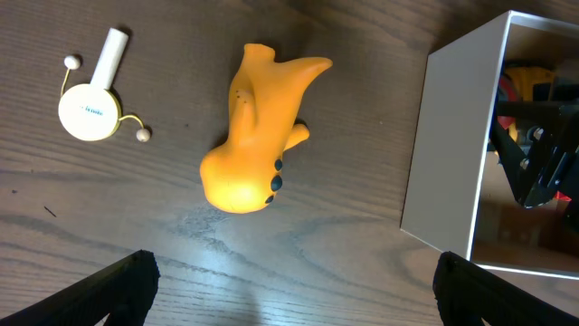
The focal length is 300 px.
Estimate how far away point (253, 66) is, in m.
0.229
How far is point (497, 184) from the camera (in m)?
0.320
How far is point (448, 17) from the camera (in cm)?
30.9
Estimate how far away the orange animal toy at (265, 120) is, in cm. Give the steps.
Actual size ≈ 12.9 cm
Opposite edges: (231, 212), (287, 62)
Size in the image = sqrt((287 - 231)^2 + (212 - 62)^2) = 160 px
Distance from the camera = focal length * actual size / size in the image = 300 * 12.9 / 160 = 24.2 cm
